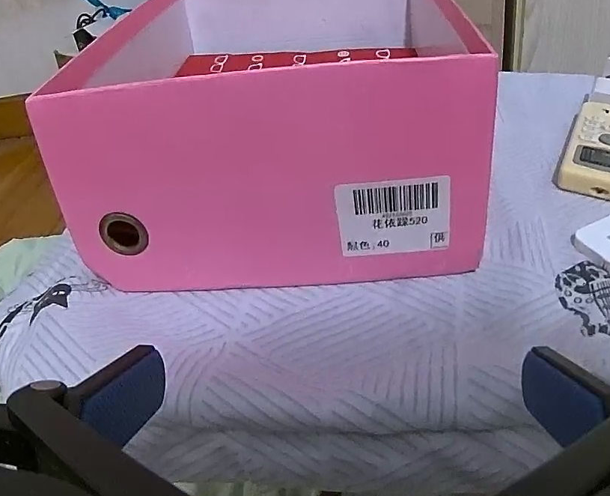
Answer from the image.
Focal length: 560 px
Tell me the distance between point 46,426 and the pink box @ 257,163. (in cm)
Roughly 16.5 cm
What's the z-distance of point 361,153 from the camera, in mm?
Roughly 226 mm
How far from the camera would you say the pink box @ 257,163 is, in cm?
Roughly 23.1 cm
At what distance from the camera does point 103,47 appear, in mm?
Roughly 298 mm
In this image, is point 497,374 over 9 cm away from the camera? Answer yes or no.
Yes
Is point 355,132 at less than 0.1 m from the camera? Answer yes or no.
No
